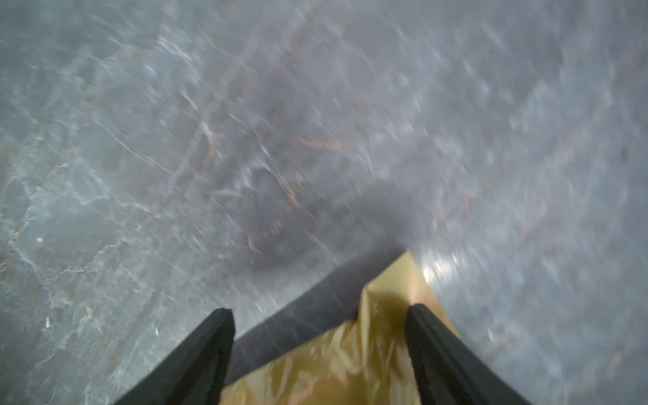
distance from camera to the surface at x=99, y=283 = 0.13 metres
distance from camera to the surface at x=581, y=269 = 0.10 metres
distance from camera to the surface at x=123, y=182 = 0.12 metres
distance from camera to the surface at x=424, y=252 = 0.11 metres
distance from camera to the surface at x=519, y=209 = 0.10 metres
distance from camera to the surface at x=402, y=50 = 0.10 metres
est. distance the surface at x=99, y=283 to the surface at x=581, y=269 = 0.24 metres
